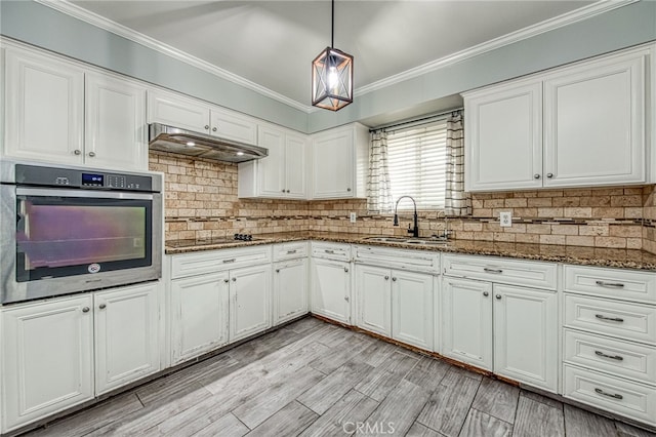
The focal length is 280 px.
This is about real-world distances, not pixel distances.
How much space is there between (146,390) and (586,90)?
12.0ft

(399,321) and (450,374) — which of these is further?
(399,321)

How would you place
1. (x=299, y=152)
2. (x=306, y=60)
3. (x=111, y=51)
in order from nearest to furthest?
(x=111, y=51) < (x=306, y=60) < (x=299, y=152)

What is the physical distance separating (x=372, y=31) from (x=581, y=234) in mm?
2256

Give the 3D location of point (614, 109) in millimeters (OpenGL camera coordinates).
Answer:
(1893, 721, -1845)

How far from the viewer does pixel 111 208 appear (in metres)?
1.82

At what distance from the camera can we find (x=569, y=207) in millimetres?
2229

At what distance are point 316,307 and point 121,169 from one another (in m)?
2.24

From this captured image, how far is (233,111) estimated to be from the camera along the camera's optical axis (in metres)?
2.83

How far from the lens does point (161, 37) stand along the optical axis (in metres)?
2.20

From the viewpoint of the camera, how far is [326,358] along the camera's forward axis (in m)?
2.33

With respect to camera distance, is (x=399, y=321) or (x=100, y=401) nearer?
(x=100, y=401)

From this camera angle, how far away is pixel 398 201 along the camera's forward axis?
10.3 feet

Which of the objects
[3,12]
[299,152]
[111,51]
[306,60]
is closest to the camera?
[3,12]

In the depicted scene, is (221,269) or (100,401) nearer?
(100,401)

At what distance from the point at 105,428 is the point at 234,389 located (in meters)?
0.70

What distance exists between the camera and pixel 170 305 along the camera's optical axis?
82.6 inches

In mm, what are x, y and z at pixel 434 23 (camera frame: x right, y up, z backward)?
(779, 1434, -2051)

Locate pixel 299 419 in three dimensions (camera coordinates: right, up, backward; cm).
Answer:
(-17, -118, -165)

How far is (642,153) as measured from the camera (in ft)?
5.78

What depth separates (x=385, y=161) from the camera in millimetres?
3316

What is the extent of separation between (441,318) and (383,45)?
2.29 m

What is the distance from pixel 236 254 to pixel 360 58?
2.09m
